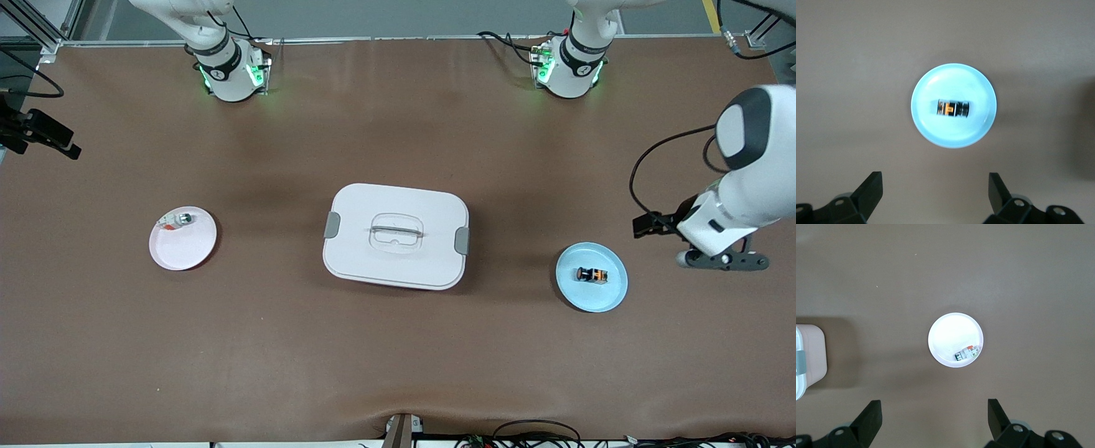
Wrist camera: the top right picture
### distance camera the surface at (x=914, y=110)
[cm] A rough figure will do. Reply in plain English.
The camera is 40 cm from the surface at (x=914, y=110).

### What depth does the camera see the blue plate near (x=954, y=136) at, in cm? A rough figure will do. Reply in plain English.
The depth is 42 cm.

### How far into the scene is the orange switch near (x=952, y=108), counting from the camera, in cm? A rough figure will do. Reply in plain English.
The camera is 38 cm from the orange switch near (x=952, y=108).

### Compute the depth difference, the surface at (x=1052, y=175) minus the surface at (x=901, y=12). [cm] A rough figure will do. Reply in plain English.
Just about 7 cm.

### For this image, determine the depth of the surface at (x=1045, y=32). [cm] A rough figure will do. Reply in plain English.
The surface at (x=1045, y=32) sits about 38 cm away.

